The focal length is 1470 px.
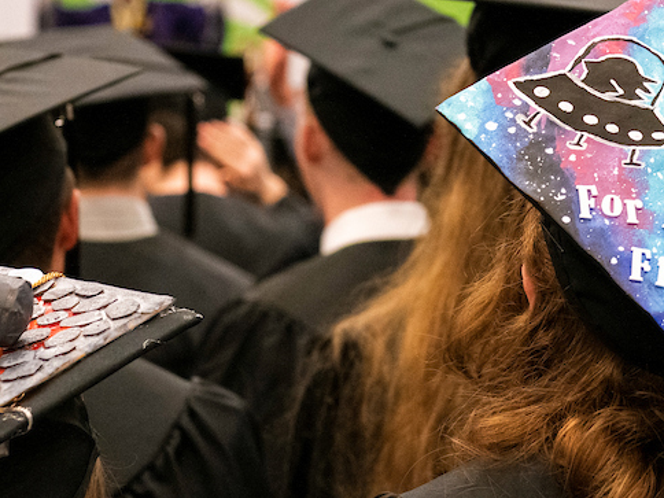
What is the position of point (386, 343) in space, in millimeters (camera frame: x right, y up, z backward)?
(86, -154, -2439)

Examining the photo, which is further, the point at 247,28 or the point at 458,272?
the point at 247,28

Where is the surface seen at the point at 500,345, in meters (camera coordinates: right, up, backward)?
(0.18, -0.10, -1.62)

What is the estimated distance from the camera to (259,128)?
23.8 ft

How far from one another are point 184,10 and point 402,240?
425cm

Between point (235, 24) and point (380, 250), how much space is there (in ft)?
25.5

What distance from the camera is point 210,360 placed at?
2867 millimetres

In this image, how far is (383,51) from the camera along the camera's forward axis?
9.84ft

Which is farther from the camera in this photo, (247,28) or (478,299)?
(247,28)

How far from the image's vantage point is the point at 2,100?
2.38 m

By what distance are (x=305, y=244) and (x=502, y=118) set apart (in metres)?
2.94

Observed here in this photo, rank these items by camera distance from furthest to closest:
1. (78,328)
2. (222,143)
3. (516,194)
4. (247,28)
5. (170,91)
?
(247,28)
(222,143)
(170,91)
(516,194)
(78,328)

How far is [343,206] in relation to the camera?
293 centimetres

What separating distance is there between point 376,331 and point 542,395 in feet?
3.04

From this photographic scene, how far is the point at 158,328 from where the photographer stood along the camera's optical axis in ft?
4.80

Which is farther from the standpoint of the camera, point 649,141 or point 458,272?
point 458,272

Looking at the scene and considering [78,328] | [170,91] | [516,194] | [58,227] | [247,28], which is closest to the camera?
[78,328]

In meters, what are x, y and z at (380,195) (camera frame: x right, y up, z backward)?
(0.09, 0.10, -2.90)

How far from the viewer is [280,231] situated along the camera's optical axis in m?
4.40

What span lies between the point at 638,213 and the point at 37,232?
1.16 m

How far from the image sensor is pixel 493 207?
80.8 inches

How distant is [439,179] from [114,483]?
0.70 m

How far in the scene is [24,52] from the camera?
2.66 metres
